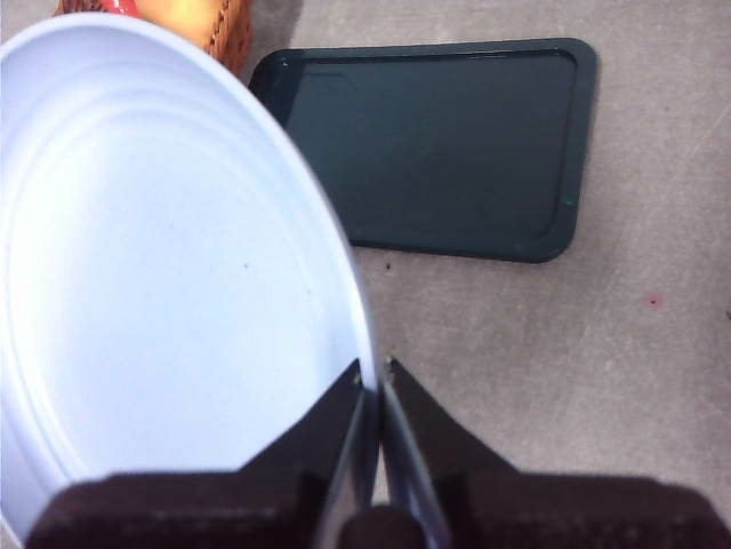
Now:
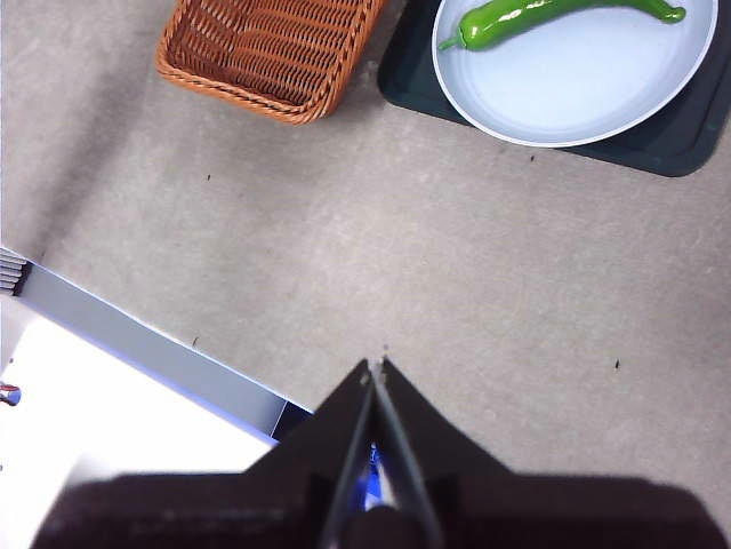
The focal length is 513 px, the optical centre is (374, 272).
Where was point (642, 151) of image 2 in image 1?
[500, 239]
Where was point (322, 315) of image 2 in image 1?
hidden
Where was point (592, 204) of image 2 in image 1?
[459, 308]
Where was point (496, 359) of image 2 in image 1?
hidden
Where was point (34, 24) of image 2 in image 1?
out of view
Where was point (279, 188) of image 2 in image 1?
hidden
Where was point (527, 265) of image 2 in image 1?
hidden
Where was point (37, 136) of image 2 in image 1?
out of view
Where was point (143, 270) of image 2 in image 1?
out of view
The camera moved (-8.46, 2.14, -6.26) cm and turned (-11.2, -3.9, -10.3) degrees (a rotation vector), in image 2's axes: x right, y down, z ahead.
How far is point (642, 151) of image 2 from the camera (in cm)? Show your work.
Same point in image 1: (500, 239)
Lens distortion: small
Without the rotation = (500, 239) rotated by (11.2, 3.9, 10.3) degrees = (555, 162)
Parallax in x = 555 - 642 = -87 px
Pixels from centre = 555 - 374 = 181 px
Depth = (focal length × move right - pixels from centre × move ahead) / parallax = (513 × (-8.46) - 181 × (-6.26)) / (-87) = (-4339.98 - (-1133.06)) / (-87) = -3206.92 / (-87) = 36.9 cm
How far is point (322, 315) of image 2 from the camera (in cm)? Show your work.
Same point in image 1: hidden, so can't triangulate
Estimated depth ≈ 43.2 cm
